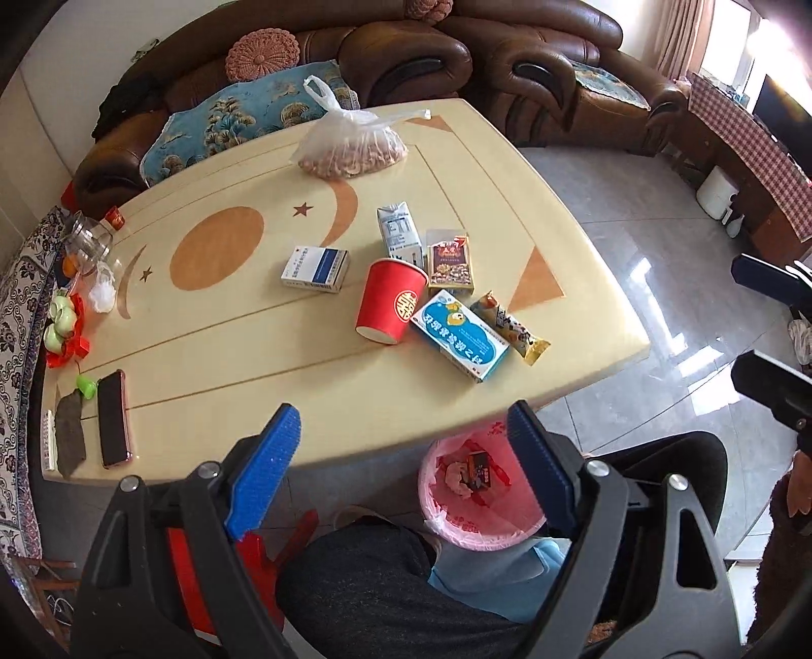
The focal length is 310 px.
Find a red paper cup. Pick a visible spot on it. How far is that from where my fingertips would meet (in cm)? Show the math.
Where the fingertips would meet: at (405, 407), depth ≈ 13.1 cm
Red paper cup: at (396, 284), depth ≈ 34.5 cm
Ahead = object depth − fingertip depth = 34.5 − 13.1 = 21.4 cm
Right of the fingertips ≈ -1.1 cm
Down from the fingertips ≈ -8.1 cm
Total distance = √(ahead² + right² + down²) = √(21.4² + (-1.1)² + (-8.1)²) = 22.9 cm
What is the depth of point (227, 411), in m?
0.34
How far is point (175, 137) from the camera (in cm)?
83.6
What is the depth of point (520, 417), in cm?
10.1
